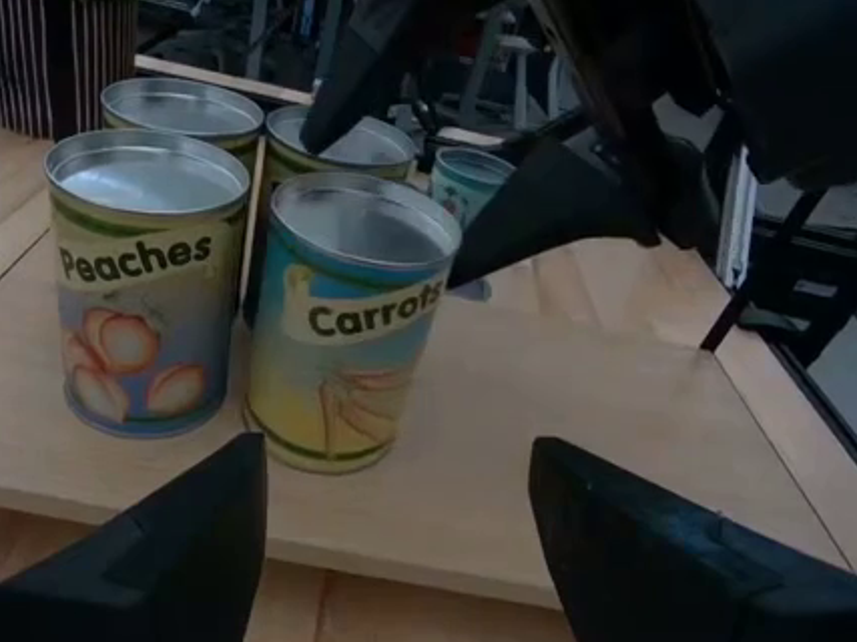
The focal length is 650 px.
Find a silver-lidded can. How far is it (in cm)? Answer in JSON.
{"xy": [189, 109], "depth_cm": 28.0}
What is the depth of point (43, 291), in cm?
31.3
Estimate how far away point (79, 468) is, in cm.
23.7
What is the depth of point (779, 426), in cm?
44.7
